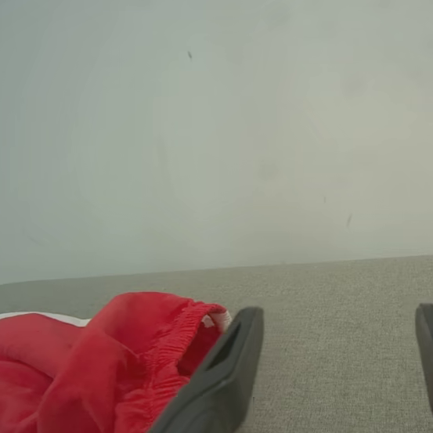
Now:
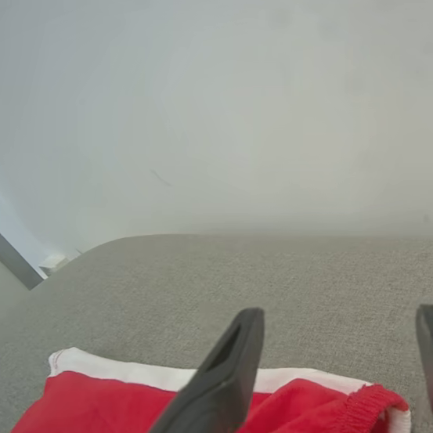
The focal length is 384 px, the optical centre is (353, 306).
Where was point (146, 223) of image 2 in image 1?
[7, 281]
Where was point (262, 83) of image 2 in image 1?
[140, 154]
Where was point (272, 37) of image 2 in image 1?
[150, 122]
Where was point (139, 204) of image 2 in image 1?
[3, 261]
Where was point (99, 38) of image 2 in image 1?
out of view
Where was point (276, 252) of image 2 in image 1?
[148, 277]
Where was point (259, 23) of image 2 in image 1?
[139, 111]
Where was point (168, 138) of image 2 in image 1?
[45, 197]
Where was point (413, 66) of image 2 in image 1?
[259, 148]
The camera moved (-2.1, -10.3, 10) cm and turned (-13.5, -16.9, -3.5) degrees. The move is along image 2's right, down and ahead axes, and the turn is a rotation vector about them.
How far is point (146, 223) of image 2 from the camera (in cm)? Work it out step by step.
Match in image 1: (7, 281)
Lens distortion: too large to triangulate
Depth ≈ 71.2 cm
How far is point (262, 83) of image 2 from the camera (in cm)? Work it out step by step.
Match in image 1: (140, 154)
Lens distortion: small
Corrected for the turn = (140, 154) rotated by (13.5, 16.9, 3.5) degrees = (266, 51)
Shift in y = 51 - 83 = -32 px
Pixels from centre = 51 - 306 = -255 px
Depth = (focal length * move down - pixels from centre * move ahead) / shift = (384 * (-10.3) - (-255) * 10) / (-32) = (-3955.2 - (-2550)) / (-32) = -1405.2 / (-32) = 43.9 cm
